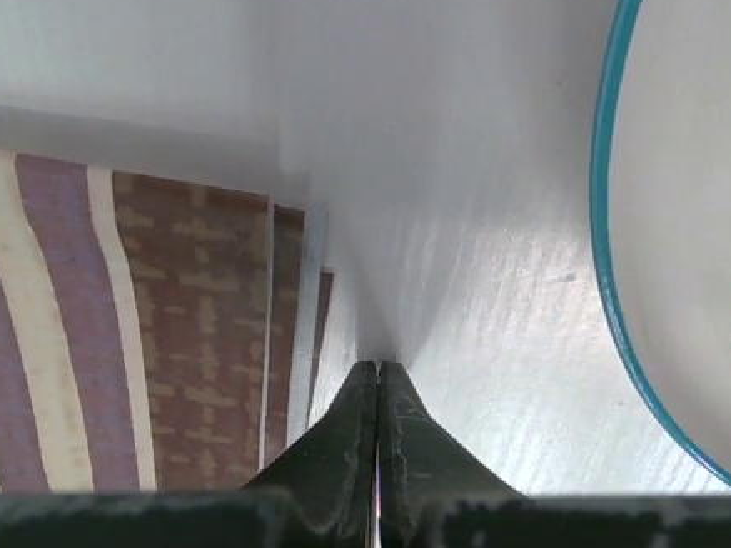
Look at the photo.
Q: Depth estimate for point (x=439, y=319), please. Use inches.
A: 5.5
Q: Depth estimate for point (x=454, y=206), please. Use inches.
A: 4.9
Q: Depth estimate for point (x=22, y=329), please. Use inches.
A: 5.9
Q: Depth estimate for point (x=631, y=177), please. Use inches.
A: 4.5
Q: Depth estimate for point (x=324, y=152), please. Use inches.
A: 4.7
